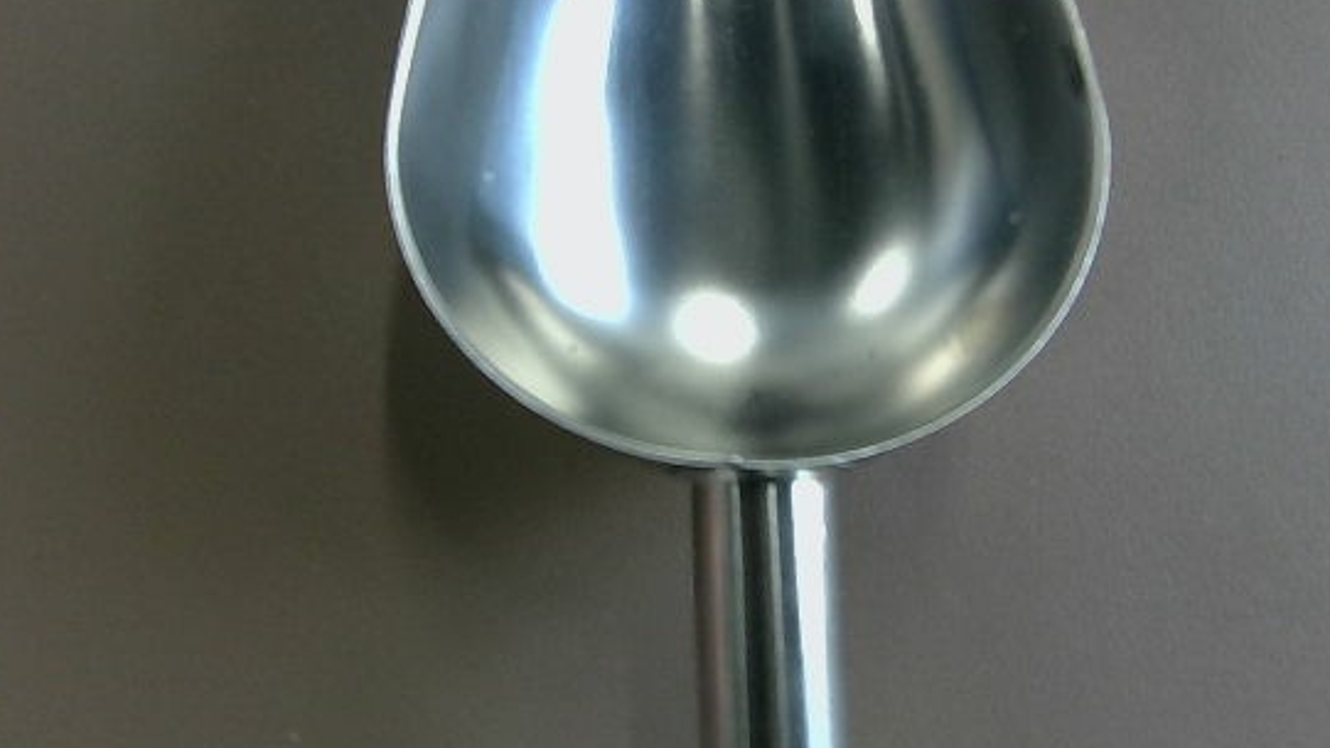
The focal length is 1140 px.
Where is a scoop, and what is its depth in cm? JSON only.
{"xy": [751, 126], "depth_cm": 17.1}
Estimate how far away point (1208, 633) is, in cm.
18.6
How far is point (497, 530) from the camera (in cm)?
18.8
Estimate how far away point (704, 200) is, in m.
0.171
